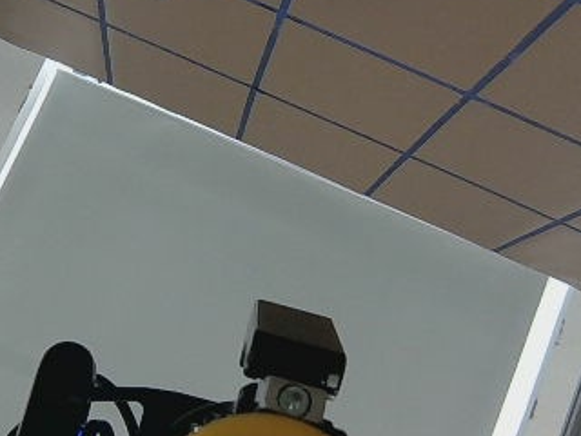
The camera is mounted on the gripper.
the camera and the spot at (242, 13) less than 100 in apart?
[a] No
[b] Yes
b
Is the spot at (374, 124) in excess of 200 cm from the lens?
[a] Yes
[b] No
b
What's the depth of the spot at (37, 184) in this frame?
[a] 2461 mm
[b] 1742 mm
a
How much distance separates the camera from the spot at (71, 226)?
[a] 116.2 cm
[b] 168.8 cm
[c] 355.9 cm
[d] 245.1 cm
d
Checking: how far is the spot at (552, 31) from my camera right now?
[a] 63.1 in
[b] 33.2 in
b
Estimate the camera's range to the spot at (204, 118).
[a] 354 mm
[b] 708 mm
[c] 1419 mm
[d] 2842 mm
c
